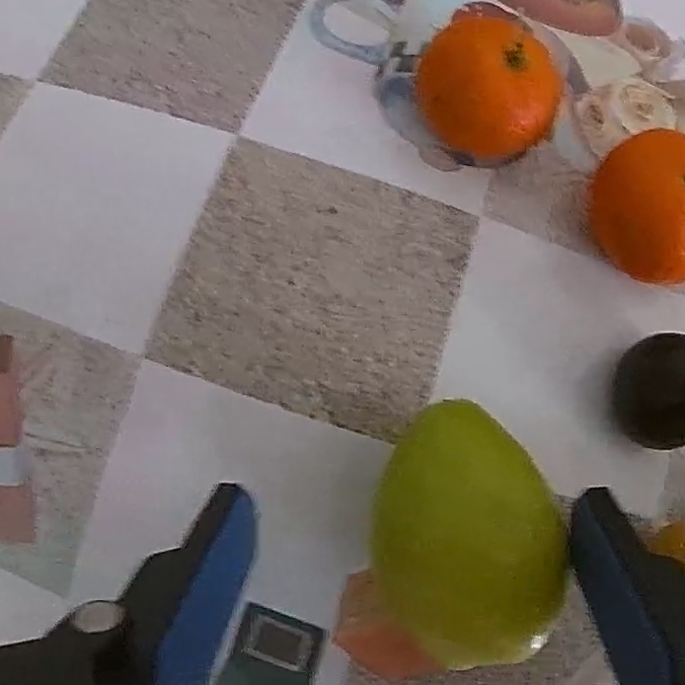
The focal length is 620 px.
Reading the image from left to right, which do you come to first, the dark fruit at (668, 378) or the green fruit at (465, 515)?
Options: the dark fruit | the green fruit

the green fruit

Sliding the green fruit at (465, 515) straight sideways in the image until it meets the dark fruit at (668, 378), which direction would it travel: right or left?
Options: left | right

right

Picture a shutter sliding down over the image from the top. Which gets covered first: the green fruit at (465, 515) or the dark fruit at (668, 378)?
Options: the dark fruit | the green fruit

the dark fruit

